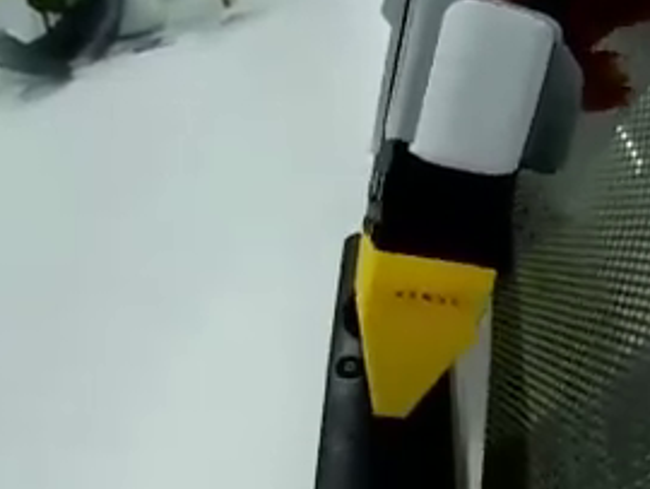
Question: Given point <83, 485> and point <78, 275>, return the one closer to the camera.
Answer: Point <83, 485>

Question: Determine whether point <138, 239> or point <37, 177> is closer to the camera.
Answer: Point <138, 239>

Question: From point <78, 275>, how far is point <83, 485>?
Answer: 111 millimetres

